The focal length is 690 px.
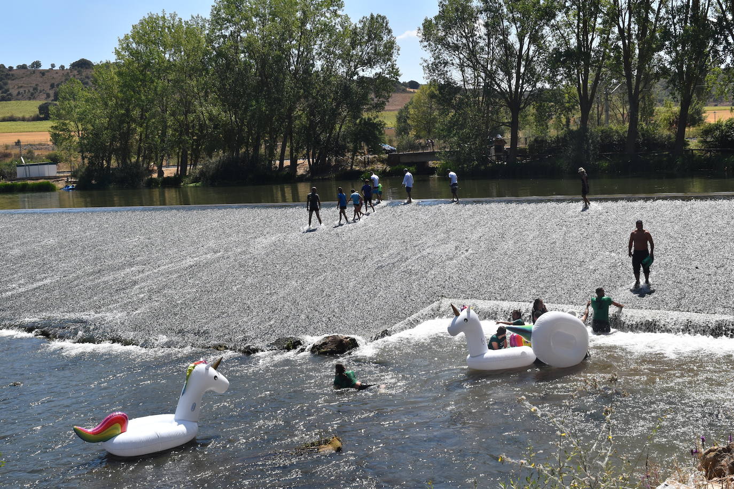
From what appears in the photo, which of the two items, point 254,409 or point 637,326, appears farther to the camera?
point 637,326

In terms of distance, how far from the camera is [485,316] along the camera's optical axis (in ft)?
56.4

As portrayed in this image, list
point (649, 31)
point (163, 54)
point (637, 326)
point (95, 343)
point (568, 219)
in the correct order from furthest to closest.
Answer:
point (163, 54) > point (649, 31) > point (568, 219) > point (95, 343) > point (637, 326)

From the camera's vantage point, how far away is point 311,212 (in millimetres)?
29281

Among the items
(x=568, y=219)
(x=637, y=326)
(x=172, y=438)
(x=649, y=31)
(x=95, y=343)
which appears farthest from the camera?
(x=649, y=31)

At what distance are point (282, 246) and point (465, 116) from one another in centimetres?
3308

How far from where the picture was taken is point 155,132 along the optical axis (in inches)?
2896

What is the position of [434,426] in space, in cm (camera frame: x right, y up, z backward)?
(113, -304, -1146)

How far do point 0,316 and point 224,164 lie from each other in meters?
47.1

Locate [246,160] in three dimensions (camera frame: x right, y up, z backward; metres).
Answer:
(-11.74, 8.11, -66.75)

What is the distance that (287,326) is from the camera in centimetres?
1780

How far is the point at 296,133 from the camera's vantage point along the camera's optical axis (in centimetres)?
6819

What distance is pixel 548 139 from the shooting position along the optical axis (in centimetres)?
5706

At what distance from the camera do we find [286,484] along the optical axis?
32.6 feet

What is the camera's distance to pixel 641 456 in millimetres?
9602

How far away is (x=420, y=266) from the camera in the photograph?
2159cm

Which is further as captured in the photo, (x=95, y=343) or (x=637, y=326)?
(x=95, y=343)

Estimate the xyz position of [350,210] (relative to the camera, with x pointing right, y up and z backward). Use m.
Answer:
(-0.78, 1.64, -32.75)

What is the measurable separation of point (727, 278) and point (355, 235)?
13.4 metres

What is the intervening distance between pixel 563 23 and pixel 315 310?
1559 inches

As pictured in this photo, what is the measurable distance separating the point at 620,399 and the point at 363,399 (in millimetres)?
4526

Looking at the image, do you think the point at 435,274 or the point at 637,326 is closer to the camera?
the point at 637,326

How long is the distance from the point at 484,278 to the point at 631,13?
3619cm
